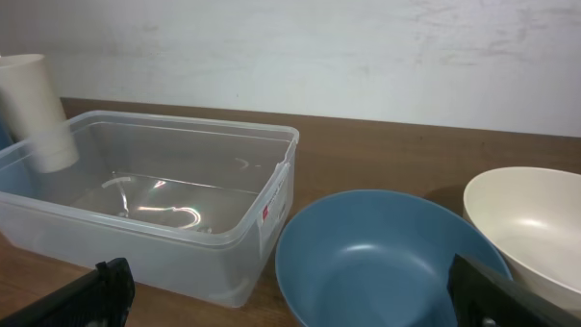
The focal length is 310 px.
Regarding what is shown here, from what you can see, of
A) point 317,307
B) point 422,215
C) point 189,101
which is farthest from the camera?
point 189,101

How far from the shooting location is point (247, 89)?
65.6 cm

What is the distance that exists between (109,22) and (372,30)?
560 millimetres

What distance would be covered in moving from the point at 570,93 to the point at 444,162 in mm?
237

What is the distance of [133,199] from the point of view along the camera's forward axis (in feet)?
1.366

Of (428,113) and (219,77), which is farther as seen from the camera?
(219,77)

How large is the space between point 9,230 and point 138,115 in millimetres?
188

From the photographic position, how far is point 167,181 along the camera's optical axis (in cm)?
45.1

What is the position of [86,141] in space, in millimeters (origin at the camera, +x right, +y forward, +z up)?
(-284, 423, 30)

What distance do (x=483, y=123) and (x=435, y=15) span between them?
209mm

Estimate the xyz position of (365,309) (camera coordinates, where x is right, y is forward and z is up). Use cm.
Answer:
(6.3, 26.8, -12.4)

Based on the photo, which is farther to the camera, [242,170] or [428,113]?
[428,113]

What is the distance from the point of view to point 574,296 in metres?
0.215

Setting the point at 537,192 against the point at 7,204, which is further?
the point at 537,192

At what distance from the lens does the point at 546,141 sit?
0.518 m

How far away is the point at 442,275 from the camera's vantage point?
280 mm

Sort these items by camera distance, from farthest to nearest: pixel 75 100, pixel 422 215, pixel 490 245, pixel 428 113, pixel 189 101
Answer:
pixel 75 100
pixel 189 101
pixel 428 113
pixel 422 215
pixel 490 245

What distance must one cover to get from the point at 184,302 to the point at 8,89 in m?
0.385

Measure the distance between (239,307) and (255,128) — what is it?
0.190 meters

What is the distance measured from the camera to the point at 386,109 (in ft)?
1.956

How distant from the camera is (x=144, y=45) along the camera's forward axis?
671 mm

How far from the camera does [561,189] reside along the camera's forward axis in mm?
330

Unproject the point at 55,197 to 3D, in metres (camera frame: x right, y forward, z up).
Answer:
(-0.301, 0.388, -0.044)
